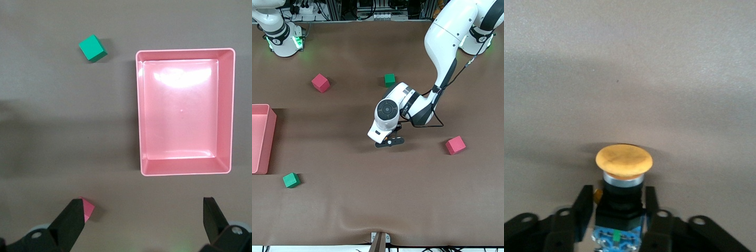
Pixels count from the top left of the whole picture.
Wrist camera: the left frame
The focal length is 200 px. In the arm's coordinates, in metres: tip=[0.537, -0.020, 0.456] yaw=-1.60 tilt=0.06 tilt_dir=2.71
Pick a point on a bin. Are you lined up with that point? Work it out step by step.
Bin: pixel (229, 110)
Going straight down, the gripper lands at: (155, 121)
Gap right in the picture ≈ 0.195 m
Gap up in the picture ≈ 0.038 m
Picture right, in the arm's axes = (cos(yaw), sin(yaw)) = (cos(-1.60), sin(-1.60)) = (-0.029, -1.000)
Picture up, in the arm's axes = (-sin(yaw), cos(yaw)) = (1.000, -0.029)
Move = gap right × picture right + gap up × picture up = 0.195 × (-0.029, -1.000) + 0.038 × (1.000, -0.029) = (0.032, -0.196) m
New position = tip + move = (0.537, -0.020) + (0.032, -0.196) = (0.569, -0.216) m
Length of the move = √(0.032² + (-0.196)²) = 0.199 m
Lined up (within 0.02 m)? 0.199 ≥ 0.02, so no
